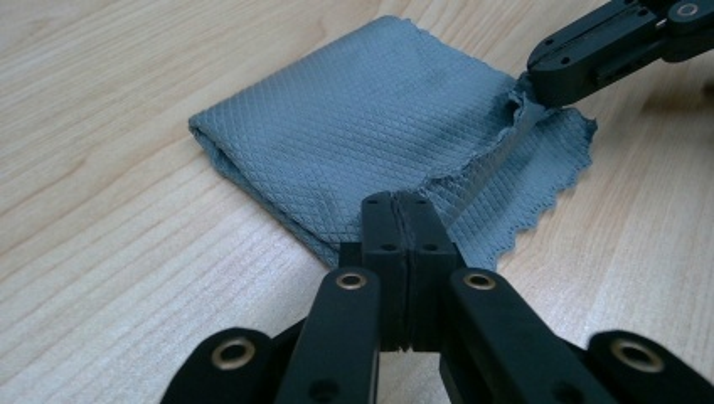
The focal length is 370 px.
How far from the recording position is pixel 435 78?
14.7 centimetres

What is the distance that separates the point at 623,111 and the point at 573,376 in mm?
177

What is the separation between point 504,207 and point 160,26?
0.19 meters

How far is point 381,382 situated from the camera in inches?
4.10

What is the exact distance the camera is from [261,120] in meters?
0.12

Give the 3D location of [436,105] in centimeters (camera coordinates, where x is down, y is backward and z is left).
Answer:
(-3.5, -13.3, -2.9)

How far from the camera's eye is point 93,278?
0.374 feet

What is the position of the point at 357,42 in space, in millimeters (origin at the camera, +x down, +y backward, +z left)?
(-70, -159, 0)

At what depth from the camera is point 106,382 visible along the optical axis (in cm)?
9.9

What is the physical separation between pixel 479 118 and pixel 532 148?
0.03 m

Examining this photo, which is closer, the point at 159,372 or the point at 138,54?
the point at 159,372

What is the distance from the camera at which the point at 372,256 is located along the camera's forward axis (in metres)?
0.08

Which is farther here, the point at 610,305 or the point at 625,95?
the point at 625,95

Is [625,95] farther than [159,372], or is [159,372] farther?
[625,95]

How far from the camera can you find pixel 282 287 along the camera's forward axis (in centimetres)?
11.7

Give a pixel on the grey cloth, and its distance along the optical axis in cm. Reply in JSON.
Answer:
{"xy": [371, 127], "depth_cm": 12.2}

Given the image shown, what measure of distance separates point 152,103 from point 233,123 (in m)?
0.06

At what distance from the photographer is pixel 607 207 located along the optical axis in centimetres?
14.5
